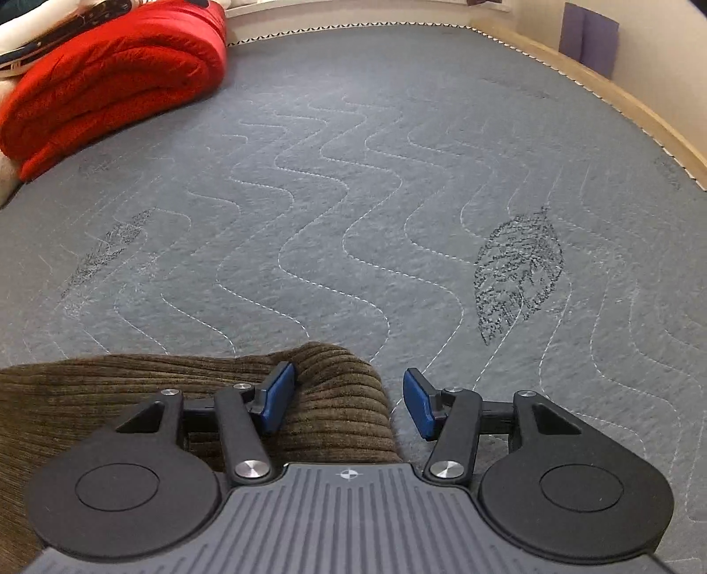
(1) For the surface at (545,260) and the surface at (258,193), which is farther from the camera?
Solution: Looks like the surface at (258,193).
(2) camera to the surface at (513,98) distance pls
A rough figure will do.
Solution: The camera is 0.45 metres from the surface at (513,98).
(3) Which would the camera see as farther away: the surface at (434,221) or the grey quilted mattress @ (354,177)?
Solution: The grey quilted mattress @ (354,177), I'd say.
